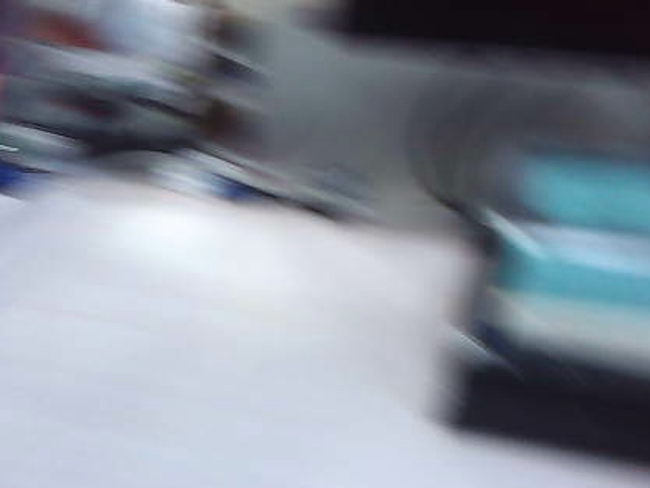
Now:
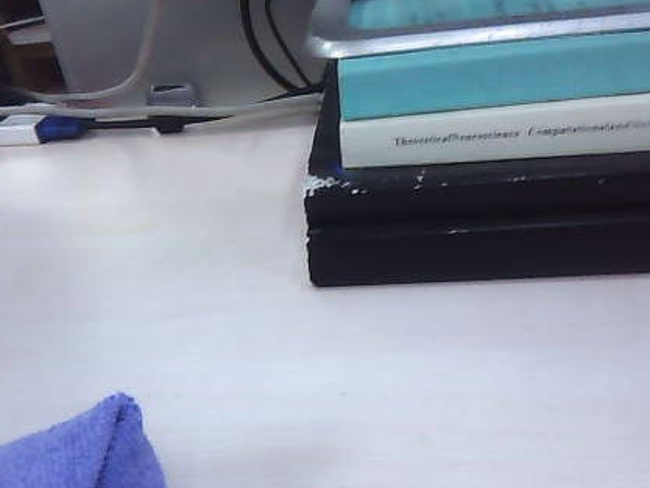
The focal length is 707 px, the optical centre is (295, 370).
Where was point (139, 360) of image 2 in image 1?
[273, 460]
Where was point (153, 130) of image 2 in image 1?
[308, 211]
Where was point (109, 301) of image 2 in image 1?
[251, 389]
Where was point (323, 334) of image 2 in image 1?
[440, 479]
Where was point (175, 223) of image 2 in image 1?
[316, 319]
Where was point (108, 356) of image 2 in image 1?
[247, 448]
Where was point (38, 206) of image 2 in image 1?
[194, 266]
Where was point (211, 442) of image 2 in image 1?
out of view
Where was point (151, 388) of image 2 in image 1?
out of view
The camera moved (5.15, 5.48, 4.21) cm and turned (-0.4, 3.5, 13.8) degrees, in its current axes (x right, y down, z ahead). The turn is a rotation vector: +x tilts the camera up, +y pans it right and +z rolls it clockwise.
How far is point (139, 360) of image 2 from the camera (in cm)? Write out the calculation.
Match in image 1: (273, 460)
Lens distortion: small
Corrected for the turn = (273, 460) rotated by (0.4, -3.5, -13.8) degrees = (252, 463)
Shift in x = 252 - 139 = 113 px
Pixels from centre = 252 - 295 = -43 px
Depth = (focal length * move right - pixels from centre * move ahead) / shift = (707 * 5.15 - (-43) * 4.21) / 113 = (3641.05 - (-181.03)) / 113 = 3822.08 / 113 = 33.8 cm
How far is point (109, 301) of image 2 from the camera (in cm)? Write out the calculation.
Match in image 1: (251, 389)
Lens distortion: small
Corrected for the turn = (251, 389) rotated by (0.4, -3.5, -13.8) degrees = (213, 399)
Shift in x = 213 - 109 = 104 px
Pixels from centre = 213 - 295 = -82 px
Depth = (focal length * move right - pixels from centre * move ahead) / shift = (707 * 5.15 - (-82) * 4.21) / 104 = (3641.05 - (-345.22)) / 104 = 3986.27 / 104 = 38.3 cm
